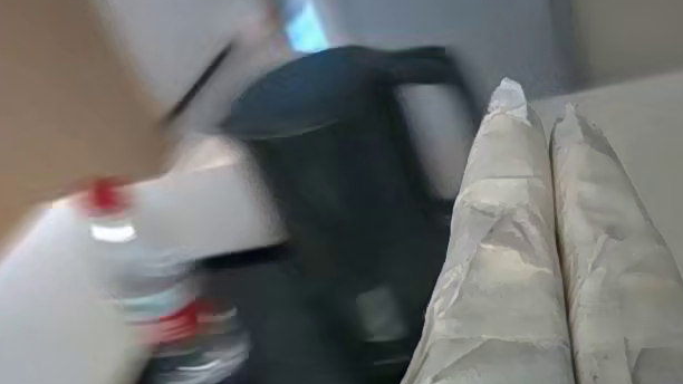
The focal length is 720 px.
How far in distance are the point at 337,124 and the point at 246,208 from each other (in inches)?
17.84

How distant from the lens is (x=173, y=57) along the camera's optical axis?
161.36 inches

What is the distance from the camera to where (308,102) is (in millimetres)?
533

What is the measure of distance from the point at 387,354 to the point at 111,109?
9.508 ft

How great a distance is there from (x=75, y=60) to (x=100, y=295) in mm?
2467

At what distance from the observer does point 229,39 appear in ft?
15.613

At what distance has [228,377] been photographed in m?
0.669

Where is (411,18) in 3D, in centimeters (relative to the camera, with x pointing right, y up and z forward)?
(19.6, 47.6, 197.7)

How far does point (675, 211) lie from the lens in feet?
2.065

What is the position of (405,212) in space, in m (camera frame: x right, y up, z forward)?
(0.050, -0.016, 0.549)

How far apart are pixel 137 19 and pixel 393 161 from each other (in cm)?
355.6

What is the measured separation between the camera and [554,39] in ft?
6.302

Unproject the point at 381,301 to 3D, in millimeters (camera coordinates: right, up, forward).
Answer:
(34, -87, 579)

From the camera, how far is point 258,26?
4.940 metres

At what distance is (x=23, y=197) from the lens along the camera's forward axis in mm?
2717

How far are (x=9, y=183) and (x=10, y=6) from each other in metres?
0.659

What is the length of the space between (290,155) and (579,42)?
1.687m

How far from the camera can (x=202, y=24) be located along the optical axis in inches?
173.31
